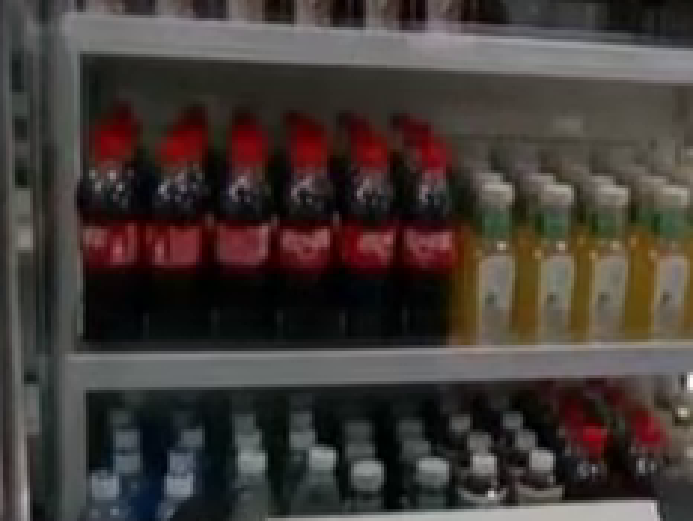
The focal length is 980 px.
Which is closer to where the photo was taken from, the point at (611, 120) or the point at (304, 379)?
The point at (304, 379).

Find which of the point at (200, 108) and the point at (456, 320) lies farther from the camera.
The point at (200, 108).

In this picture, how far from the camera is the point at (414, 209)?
Around 1.12 metres.

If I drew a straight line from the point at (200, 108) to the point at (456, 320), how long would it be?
Around 0.46 metres.

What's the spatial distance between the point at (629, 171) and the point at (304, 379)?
Around 0.50 metres.

